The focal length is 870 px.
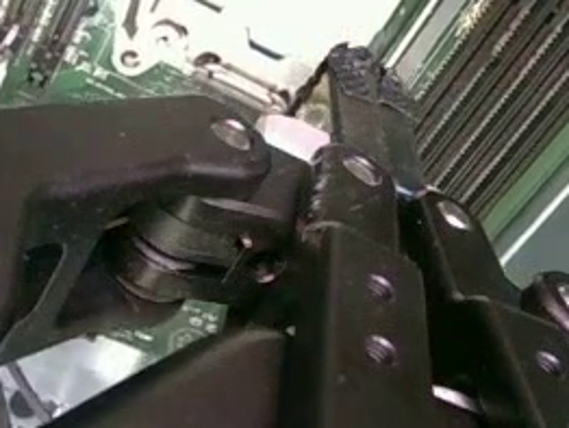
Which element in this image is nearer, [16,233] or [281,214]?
[16,233]

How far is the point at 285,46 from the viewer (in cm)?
21.3

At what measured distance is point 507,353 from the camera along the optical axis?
0.093 m

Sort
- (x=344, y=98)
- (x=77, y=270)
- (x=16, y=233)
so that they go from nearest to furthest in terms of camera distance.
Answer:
(x=16, y=233) < (x=77, y=270) < (x=344, y=98)

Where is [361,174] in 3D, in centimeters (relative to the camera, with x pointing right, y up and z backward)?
(1.1, 0.6, -12.8)

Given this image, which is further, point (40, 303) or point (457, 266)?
point (457, 266)

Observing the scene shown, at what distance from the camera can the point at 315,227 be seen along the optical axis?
0.106 m

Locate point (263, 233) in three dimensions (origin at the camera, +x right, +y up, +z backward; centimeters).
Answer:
(-0.3, -0.2, -11.6)

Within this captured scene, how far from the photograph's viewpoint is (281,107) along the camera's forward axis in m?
0.224

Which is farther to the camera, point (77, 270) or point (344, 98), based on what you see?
point (344, 98)

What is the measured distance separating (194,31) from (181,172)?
4.57 inches

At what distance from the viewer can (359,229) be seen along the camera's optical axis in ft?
0.372

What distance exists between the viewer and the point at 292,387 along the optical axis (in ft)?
0.259

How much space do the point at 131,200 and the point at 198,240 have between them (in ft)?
0.044

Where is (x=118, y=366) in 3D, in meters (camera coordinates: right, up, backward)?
(-0.059, -0.054, -0.310)

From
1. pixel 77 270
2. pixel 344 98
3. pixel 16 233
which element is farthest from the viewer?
pixel 344 98

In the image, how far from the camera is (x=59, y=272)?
0.096m

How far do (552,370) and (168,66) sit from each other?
6.06 inches

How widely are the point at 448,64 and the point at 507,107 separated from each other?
0.021 meters

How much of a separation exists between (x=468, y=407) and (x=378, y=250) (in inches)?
0.78

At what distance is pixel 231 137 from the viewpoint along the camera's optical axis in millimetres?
116

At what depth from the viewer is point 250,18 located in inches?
8.22
